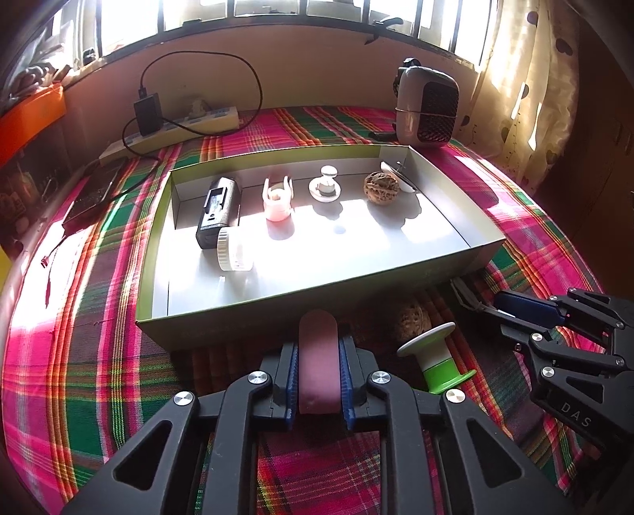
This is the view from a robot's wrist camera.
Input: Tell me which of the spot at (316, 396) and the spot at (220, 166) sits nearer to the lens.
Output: Between the spot at (316, 396) and the spot at (220, 166), the one that comes first in depth is the spot at (316, 396).
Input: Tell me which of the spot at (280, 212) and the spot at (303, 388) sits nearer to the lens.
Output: Between the spot at (280, 212) and the spot at (303, 388), the one that comes first in depth is the spot at (303, 388).
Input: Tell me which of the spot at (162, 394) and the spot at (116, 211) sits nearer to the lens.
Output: Between the spot at (162, 394) and the spot at (116, 211), the one that comes first in depth is the spot at (162, 394).
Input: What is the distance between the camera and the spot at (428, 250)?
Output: In this image, the depth of the spot at (428, 250) is roughly 17.7 cm.
